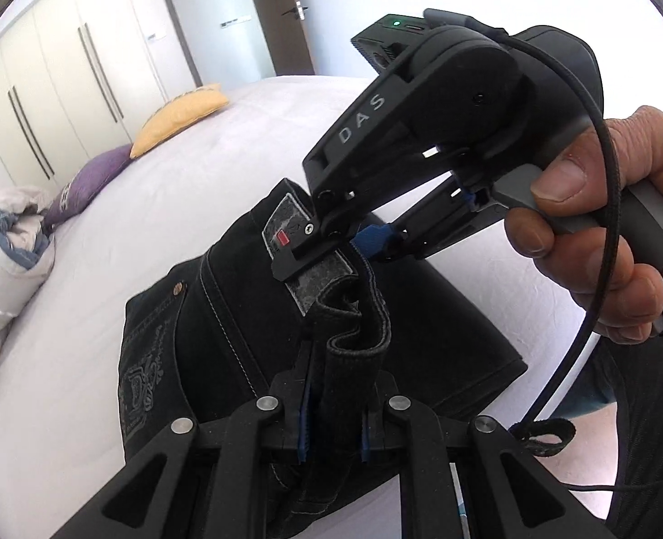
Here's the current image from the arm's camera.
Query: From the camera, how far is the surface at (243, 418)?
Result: 6.9cm.
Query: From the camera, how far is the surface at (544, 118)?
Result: 7.7cm.
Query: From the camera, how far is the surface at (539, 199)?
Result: 8.1cm.
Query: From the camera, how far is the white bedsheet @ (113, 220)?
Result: 49.2cm.
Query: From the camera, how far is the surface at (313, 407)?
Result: 8.5cm.
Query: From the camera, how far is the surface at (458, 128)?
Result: 8.9cm.
